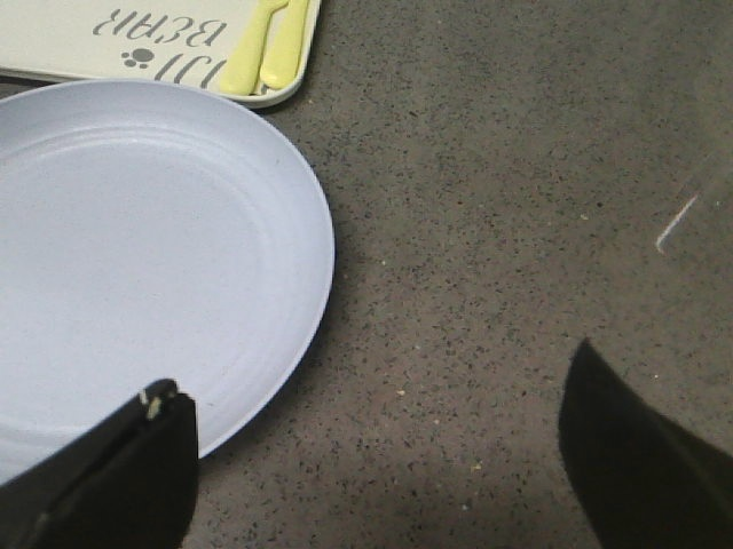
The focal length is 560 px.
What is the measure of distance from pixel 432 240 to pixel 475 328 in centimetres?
5.6

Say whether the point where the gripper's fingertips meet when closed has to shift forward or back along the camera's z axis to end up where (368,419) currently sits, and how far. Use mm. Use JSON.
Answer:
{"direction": "forward", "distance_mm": 138}

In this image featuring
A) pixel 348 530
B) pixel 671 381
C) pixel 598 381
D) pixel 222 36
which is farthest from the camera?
pixel 222 36

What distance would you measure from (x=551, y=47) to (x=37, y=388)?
1.254 ft

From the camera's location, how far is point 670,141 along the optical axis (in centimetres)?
36.4

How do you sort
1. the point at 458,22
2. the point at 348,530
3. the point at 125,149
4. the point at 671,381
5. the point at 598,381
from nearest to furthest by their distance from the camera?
the point at 598,381, the point at 348,530, the point at 671,381, the point at 125,149, the point at 458,22

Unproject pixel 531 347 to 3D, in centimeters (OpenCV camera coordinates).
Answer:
(8.3, 4.2, 27.9)

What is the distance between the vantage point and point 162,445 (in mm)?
100

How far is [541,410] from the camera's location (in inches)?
10.32

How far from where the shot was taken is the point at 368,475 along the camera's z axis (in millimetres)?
241

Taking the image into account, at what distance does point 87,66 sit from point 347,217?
0.197 meters

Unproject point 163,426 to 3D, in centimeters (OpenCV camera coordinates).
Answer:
(-3.5, 2.9, 10.0)

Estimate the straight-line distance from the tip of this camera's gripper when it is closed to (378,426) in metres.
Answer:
0.143

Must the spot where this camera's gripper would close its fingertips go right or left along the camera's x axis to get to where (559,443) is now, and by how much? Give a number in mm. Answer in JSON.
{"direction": "right", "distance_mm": 38}

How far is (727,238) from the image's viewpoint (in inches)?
12.78

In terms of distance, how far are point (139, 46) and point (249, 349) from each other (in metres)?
0.233

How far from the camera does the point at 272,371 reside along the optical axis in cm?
24.3

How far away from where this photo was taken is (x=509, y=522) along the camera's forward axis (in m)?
0.236

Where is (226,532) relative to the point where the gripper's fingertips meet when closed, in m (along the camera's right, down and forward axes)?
(-0.057, 0.076, 0.109)

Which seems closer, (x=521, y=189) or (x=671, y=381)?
(x=671, y=381)

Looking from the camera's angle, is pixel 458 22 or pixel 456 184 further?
pixel 458 22

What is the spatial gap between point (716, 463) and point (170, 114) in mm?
308

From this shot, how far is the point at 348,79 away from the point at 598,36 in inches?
7.60

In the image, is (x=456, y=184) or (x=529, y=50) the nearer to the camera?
(x=456, y=184)

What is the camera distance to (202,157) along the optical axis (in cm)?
31.8

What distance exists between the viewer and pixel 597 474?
10.0 centimetres

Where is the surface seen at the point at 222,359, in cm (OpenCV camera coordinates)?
(-6.4, 4.5, 26.0)
